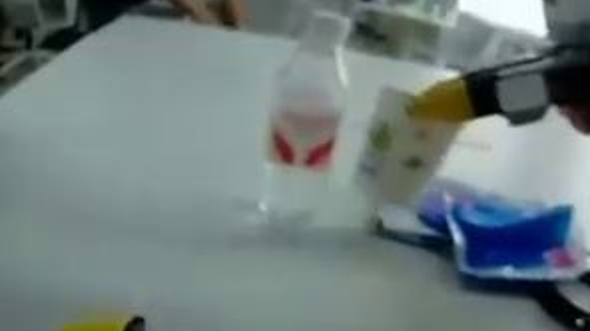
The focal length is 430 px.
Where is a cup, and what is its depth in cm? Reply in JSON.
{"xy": [405, 148], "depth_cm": 31.1}
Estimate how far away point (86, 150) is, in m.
0.366
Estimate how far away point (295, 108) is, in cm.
30.5
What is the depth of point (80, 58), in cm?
59.8
